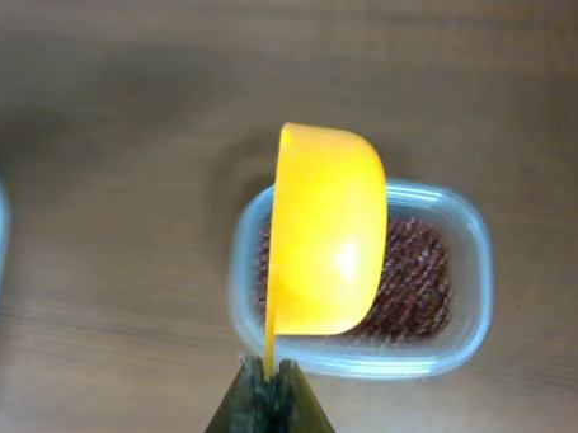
Question: If the photo were flipped horizontally, which side would the bowl at (x=424, y=202) be on, left or right?
(A) left (B) right
Answer: (A)

Question: Which side edge of the frame is the bowl at (x=424, y=202) farthest from: left or right?
(A) left (B) right
Answer: (A)

